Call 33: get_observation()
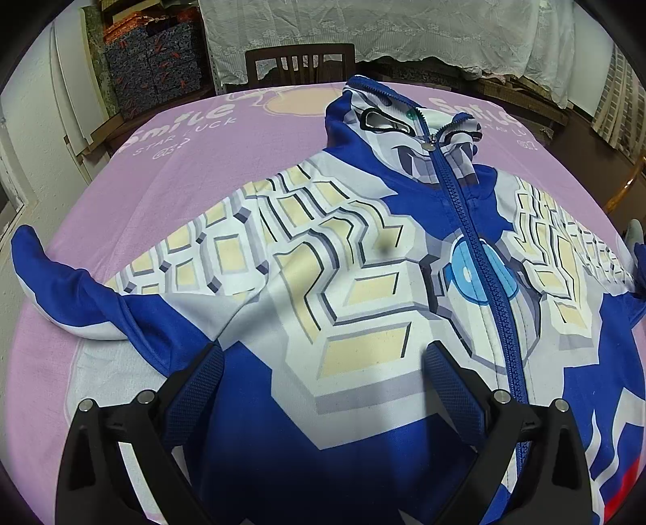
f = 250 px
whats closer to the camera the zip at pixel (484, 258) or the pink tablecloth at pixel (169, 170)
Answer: The zip
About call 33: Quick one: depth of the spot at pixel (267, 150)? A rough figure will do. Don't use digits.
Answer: Twenty-four centimetres
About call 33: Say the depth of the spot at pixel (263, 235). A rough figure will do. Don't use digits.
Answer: Fifteen centimetres
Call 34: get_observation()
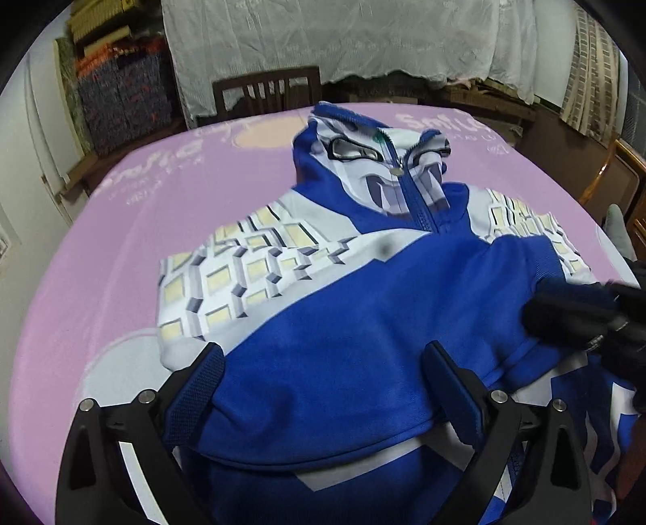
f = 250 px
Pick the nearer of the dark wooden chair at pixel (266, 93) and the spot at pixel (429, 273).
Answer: The spot at pixel (429, 273)
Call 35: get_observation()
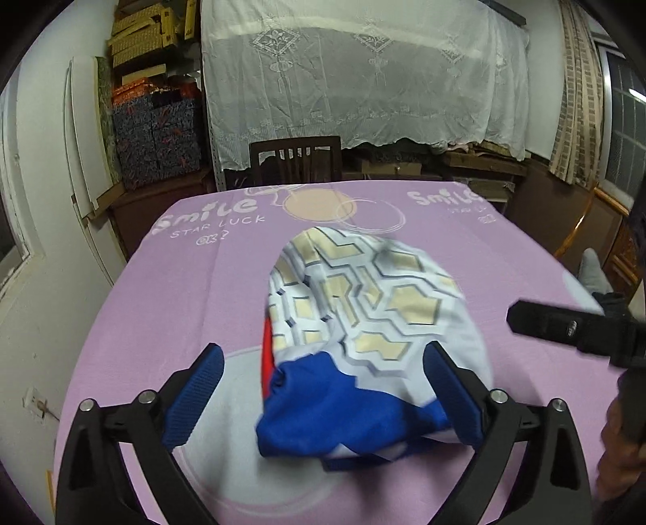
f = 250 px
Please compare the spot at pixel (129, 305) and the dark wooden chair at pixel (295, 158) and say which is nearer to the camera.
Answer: The spot at pixel (129, 305)
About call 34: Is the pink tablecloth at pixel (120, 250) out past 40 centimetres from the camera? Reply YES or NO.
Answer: NO
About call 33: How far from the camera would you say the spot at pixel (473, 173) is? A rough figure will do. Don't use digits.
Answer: Sixteen centimetres
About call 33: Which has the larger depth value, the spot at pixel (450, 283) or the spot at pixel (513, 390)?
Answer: The spot at pixel (450, 283)
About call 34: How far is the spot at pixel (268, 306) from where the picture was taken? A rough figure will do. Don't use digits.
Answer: Thirteen centimetres
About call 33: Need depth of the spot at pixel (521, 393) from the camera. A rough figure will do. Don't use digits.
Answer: Nine centimetres
